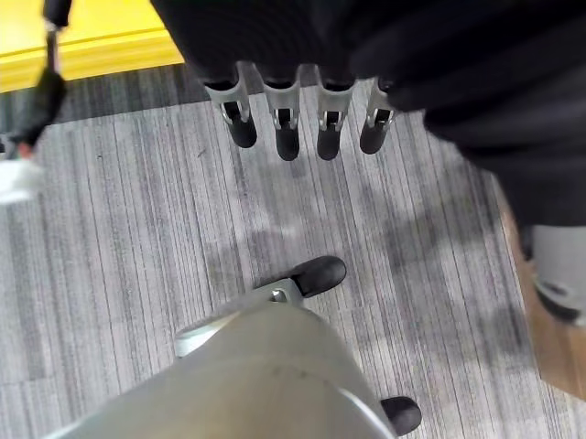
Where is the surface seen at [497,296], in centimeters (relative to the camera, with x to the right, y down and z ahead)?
(37.7, 11.6, 54.8)

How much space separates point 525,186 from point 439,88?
0.122ft

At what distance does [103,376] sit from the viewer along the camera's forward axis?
1.700ft

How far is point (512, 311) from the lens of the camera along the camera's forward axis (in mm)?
546

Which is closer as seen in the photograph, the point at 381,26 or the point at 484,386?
the point at 381,26

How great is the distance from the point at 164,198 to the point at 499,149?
0.571 m

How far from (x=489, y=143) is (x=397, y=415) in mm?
581

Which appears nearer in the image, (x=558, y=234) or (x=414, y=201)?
(x=558, y=234)

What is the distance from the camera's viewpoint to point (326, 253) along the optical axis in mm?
548

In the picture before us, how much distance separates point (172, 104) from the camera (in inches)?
22.32

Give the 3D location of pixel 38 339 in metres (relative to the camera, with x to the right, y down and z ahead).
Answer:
(-0.477, 0.190, 0.523)

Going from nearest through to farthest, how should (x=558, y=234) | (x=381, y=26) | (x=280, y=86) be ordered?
(x=381, y=26) < (x=558, y=234) < (x=280, y=86)

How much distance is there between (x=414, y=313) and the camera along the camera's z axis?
54.2 cm

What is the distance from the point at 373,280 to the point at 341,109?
1.446 ft

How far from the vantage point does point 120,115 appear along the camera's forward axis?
1.846 feet

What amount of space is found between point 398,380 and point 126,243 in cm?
56.7

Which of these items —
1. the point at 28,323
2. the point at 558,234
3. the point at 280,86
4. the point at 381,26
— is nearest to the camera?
the point at 381,26

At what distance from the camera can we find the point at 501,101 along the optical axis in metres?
0.063

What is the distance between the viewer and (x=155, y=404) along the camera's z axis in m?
0.105

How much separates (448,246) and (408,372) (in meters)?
0.249

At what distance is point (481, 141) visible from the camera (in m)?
0.072

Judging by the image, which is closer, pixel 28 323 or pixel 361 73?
pixel 361 73

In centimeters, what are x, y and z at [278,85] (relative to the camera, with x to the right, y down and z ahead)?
(-0.8, -6.0, 11.4)
